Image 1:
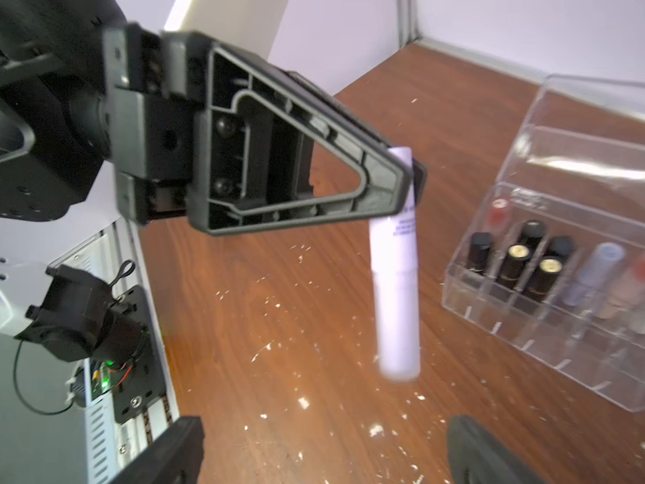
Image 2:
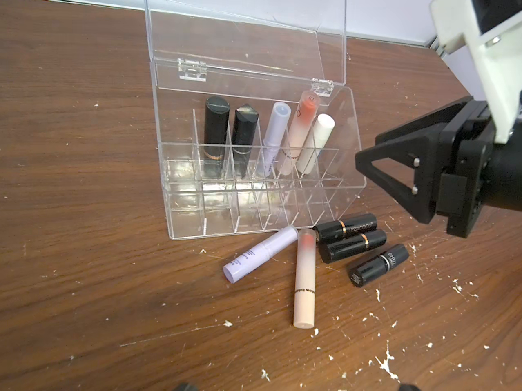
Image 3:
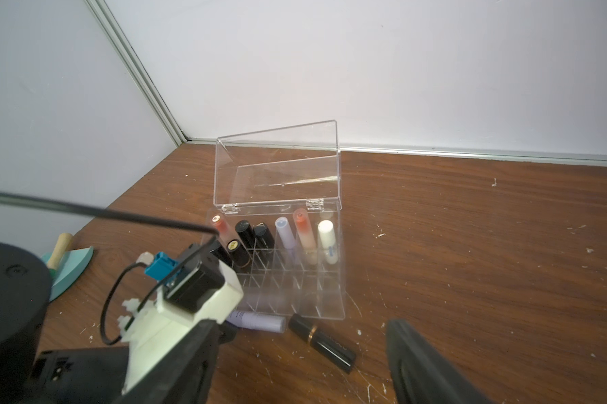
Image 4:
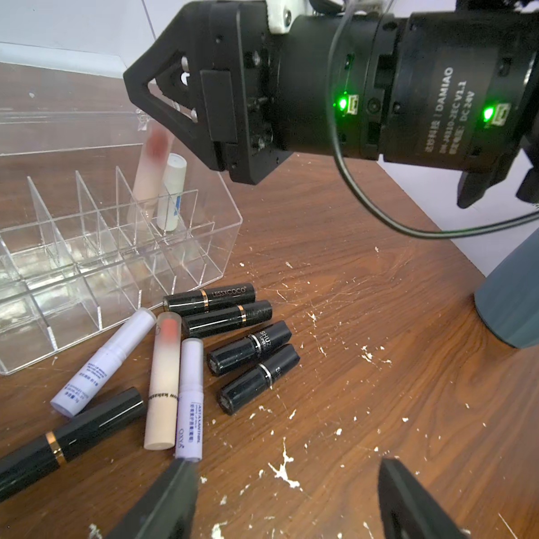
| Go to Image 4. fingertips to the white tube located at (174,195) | 10 inches |
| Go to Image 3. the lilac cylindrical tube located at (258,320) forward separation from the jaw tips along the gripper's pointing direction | 5 inches |
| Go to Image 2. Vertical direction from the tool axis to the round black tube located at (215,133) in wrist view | Up |
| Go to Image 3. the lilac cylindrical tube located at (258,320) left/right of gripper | Left |
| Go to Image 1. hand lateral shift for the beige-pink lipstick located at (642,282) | Right by 11 inches |
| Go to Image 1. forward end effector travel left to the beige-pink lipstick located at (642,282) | 6 inches |
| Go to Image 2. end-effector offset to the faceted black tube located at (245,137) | Left by 2 inches, up by 2 inches and forward by 8 inches |
